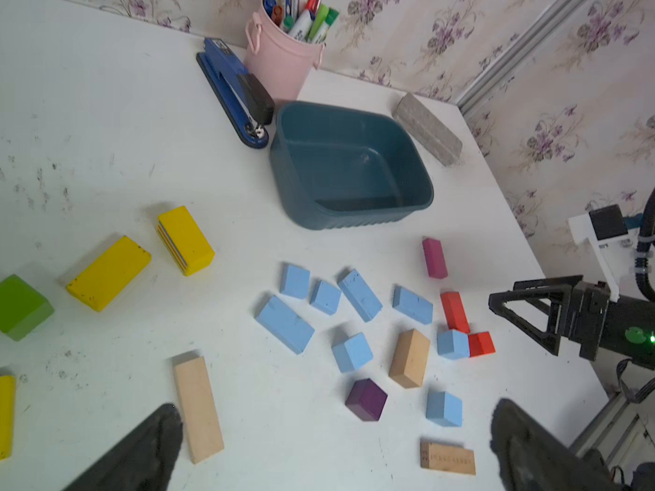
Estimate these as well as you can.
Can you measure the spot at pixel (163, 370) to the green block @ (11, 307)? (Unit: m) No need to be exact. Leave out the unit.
0.11

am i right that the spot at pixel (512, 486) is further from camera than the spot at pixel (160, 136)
No.

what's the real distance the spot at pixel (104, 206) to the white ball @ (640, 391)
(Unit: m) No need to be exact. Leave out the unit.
Not in the image.

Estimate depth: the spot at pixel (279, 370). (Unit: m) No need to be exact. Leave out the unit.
0.33

